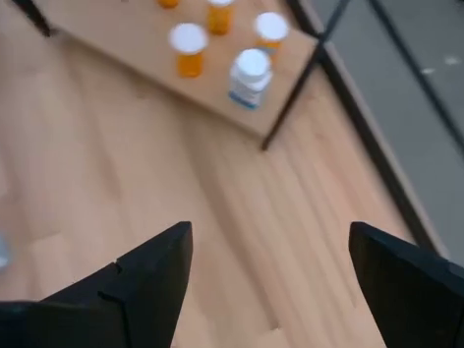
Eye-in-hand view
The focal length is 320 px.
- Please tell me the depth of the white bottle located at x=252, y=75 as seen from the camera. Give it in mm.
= 397
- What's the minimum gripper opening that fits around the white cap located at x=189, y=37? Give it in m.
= 0.048
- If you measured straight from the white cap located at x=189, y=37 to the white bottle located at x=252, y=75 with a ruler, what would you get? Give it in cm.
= 10.2
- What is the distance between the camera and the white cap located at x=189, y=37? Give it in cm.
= 41.8
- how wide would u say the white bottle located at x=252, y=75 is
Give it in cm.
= 5.1
